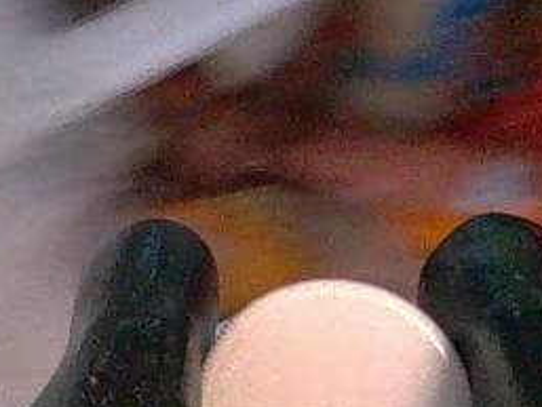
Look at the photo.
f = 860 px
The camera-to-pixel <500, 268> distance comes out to 3.5 inches.
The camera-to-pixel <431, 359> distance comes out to 3.3 inches.
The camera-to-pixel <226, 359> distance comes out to 3.3 inches.
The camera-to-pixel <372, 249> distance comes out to 16.7 inches.
